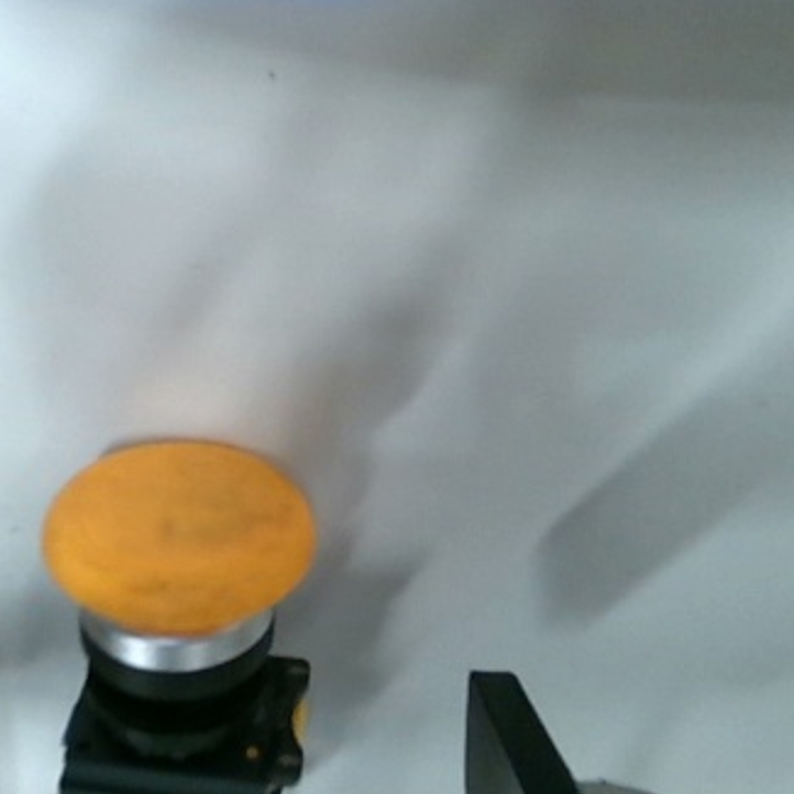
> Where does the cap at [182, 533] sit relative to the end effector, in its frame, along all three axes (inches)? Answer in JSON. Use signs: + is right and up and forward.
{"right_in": -0.1, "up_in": 1.2, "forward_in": -0.1}
